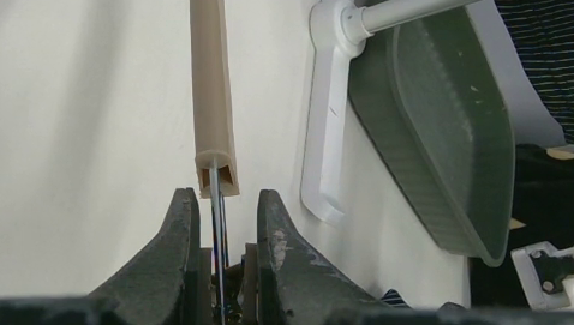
<question>Relative to the camera, is the surface at (488, 118) nearer than the surface at (54, 91)? Write 1 for yes and 0 for no.</question>
<answer>0</answer>
<question>Let me check the distance from the surface at (234, 90) to the surface at (185, 274). Report lengths in inches. Leave out the unit.</question>
<answer>11.9</answer>
<question>Report the depth value at the surface at (147, 18). Report lengths in inches. Leave out the unit.</question>
<answer>12.6</answer>
